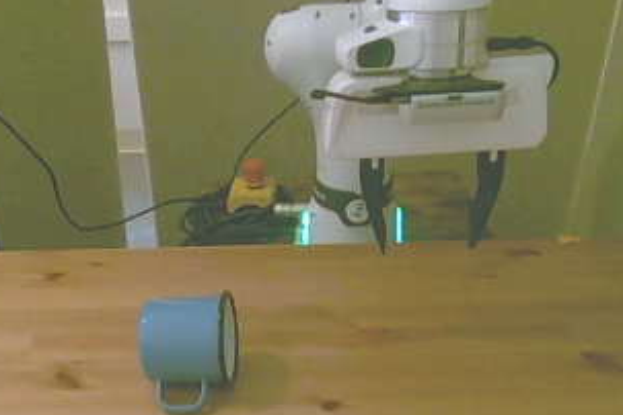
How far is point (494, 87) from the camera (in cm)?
69.8
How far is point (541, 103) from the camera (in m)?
0.704
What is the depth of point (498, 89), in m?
0.701
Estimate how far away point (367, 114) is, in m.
0.710
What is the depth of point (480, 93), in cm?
70.3
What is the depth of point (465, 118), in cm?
71.0
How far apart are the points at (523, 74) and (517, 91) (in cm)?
1.5
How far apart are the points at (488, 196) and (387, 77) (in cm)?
15.4
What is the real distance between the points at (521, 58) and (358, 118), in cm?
14.8
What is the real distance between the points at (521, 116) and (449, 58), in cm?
9.6
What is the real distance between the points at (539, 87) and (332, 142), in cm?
18.3
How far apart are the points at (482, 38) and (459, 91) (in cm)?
5.1
